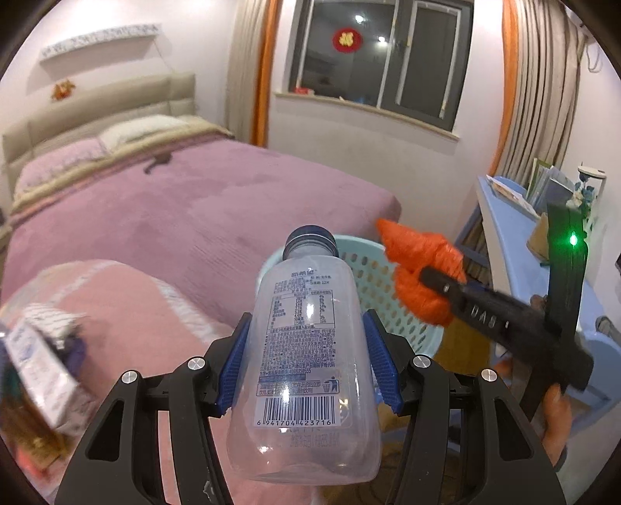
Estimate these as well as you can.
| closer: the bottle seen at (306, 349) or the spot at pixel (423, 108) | The bottle seen at (306, 349). |
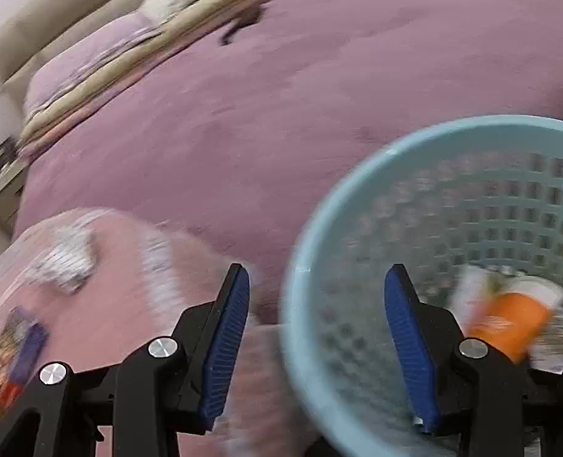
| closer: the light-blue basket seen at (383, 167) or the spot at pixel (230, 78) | The light-blue basket seen at (383, 167). |
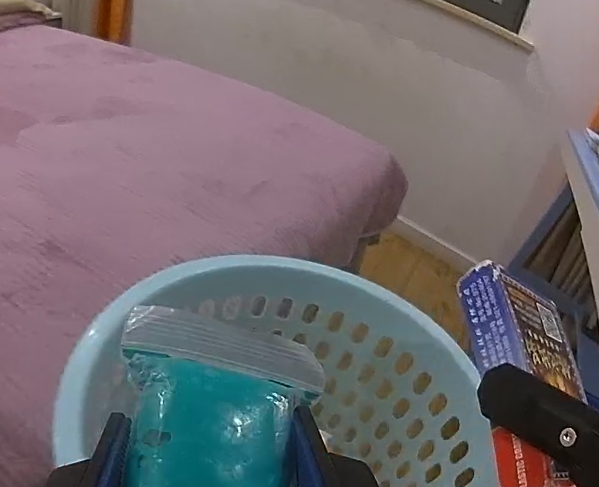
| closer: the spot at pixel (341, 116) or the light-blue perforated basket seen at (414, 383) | The light-blue perforated basket seen at (414, 383). |
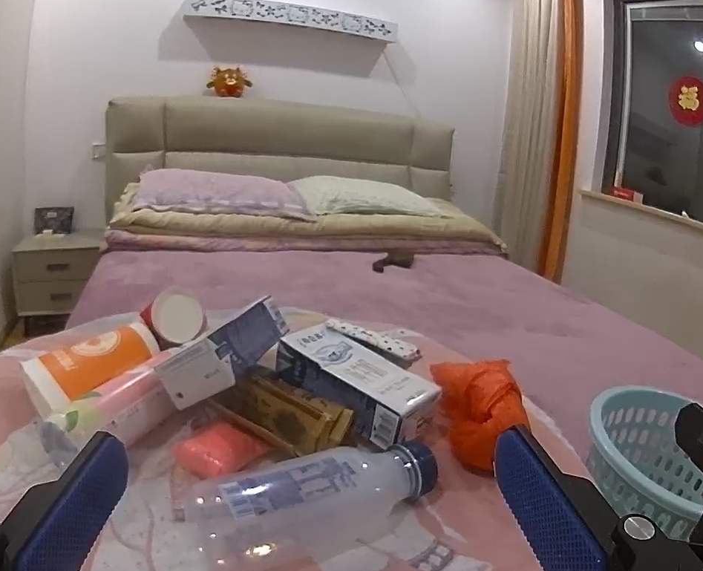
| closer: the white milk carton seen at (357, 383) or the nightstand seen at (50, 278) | The white milk carton. |
